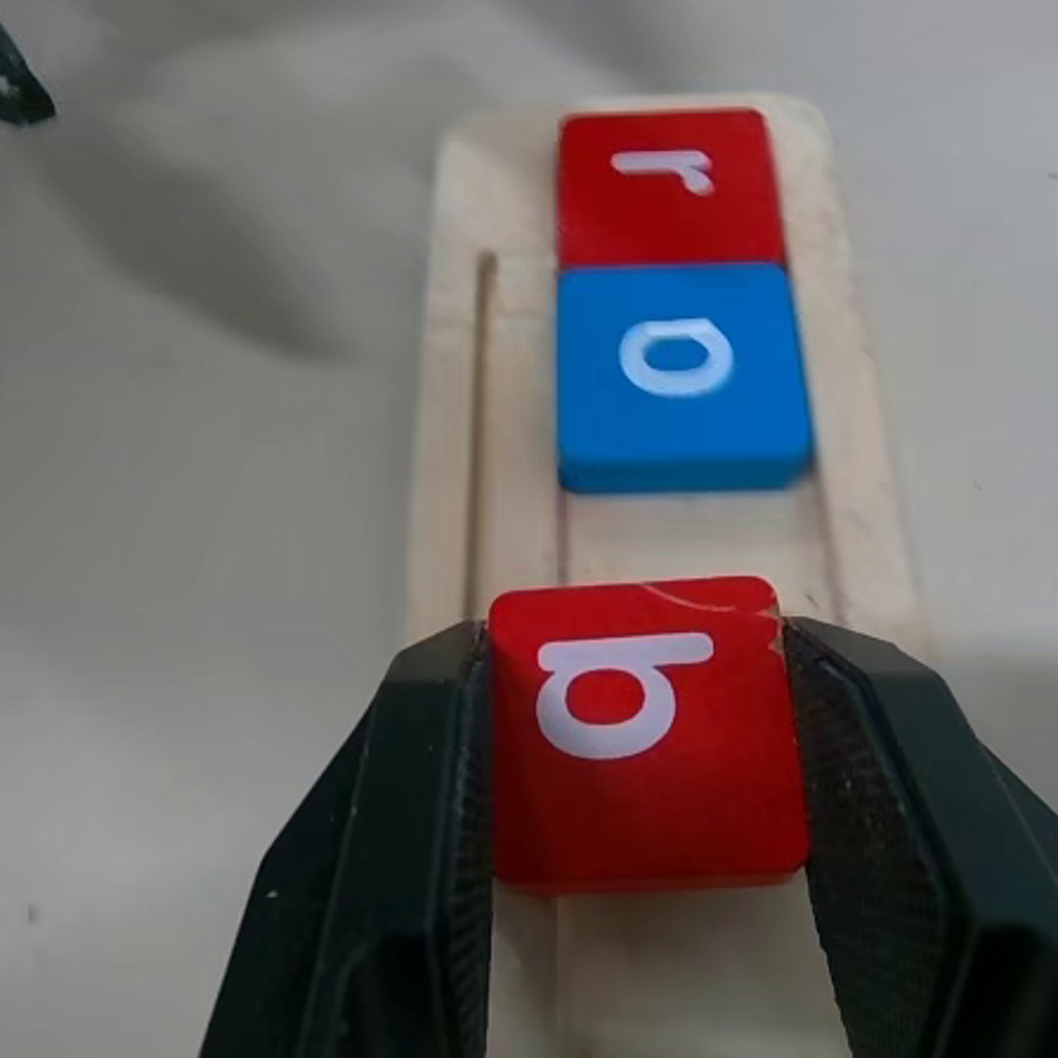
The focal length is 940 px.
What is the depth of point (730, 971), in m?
0.096
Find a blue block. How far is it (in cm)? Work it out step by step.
Location: (681, 362)
Opposite edges: (558, 381), (804, 374)
Span in pixels = √((804 - 558)² + (381 - 374)²) = 246 px
Actual span ≈ 3.0 cm
Depth = focal length × actual span / span in pixels = 940 × 3.0 / 246 = 11.5 cm
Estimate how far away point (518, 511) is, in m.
0.116
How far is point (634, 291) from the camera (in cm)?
12.3
